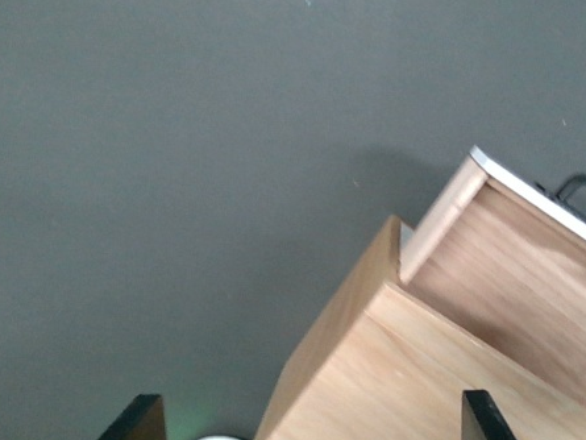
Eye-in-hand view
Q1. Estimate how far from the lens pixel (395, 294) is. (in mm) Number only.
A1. 399

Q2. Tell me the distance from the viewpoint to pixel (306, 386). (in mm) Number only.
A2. 449

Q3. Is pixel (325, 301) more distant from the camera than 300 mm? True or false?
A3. True.

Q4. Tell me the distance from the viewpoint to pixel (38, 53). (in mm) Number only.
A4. 635

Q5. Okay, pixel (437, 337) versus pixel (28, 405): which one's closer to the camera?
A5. pixel (437, 337)

